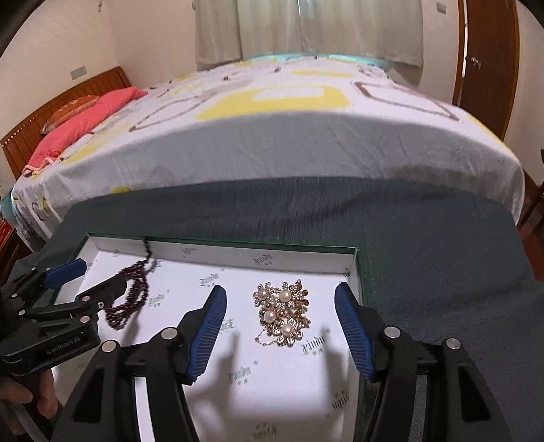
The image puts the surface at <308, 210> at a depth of 10.2 inches.
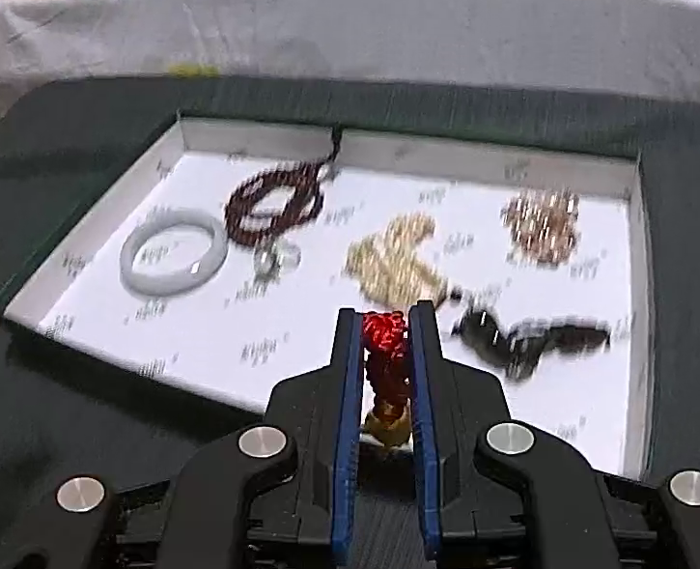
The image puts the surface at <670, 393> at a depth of 9.7 inches.
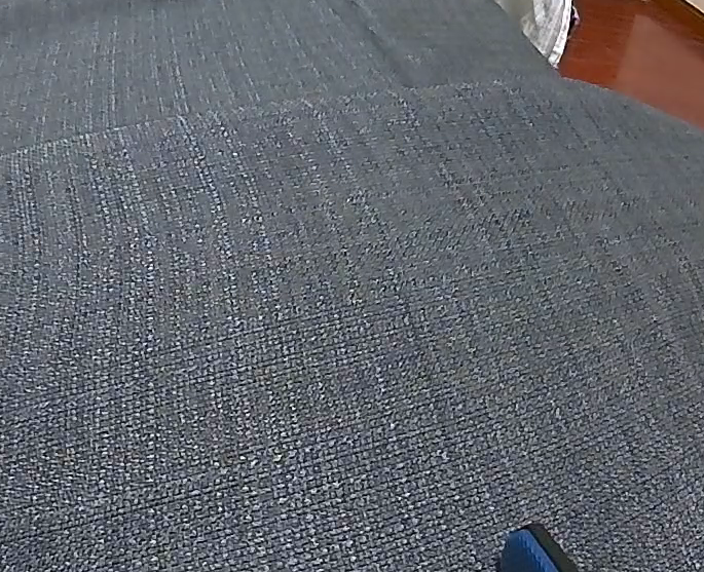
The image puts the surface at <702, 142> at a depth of 9.5 inches.
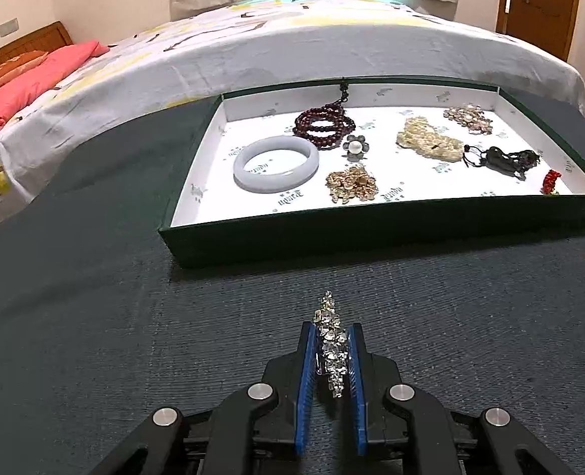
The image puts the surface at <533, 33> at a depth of 52.6 inches.
